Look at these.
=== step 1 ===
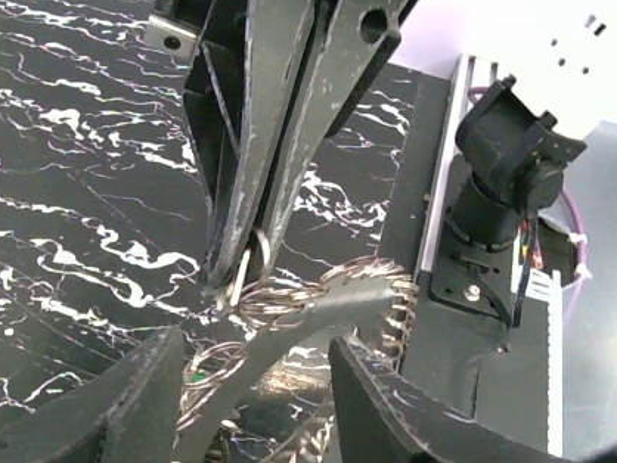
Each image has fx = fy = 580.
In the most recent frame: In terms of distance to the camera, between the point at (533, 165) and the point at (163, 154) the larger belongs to the point at (163, 154).
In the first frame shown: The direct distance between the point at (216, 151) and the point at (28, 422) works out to 119 mm.
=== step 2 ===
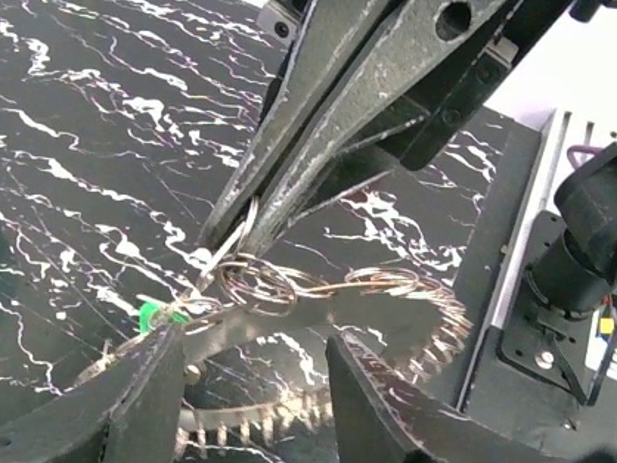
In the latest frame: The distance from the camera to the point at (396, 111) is 170 mm.
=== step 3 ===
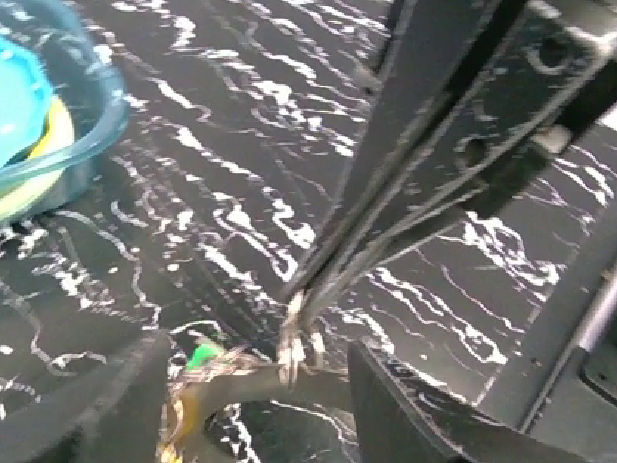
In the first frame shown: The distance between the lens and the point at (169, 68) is 671 mm.
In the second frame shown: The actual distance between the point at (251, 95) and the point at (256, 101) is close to 10 mm.
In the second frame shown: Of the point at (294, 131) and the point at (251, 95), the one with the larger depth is the point at (251, 95).
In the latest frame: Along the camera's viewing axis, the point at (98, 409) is 87 mm out.
